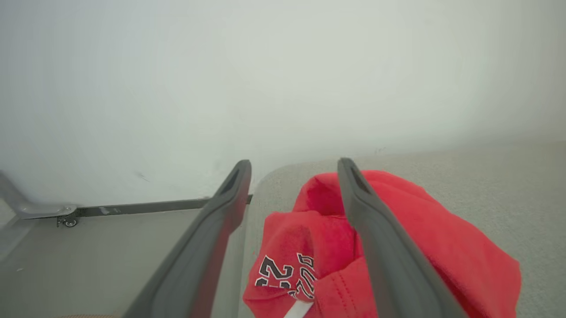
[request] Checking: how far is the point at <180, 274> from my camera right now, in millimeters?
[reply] 61 mm.
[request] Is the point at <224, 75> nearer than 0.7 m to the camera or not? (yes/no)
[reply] Yes.
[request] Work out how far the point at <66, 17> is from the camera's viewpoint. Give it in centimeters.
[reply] 47.8 cm.
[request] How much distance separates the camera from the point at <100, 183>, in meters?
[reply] 0.766 m.
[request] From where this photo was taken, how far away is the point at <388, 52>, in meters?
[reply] 0.573 m.
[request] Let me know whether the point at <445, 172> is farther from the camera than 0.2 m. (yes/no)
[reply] Yes.
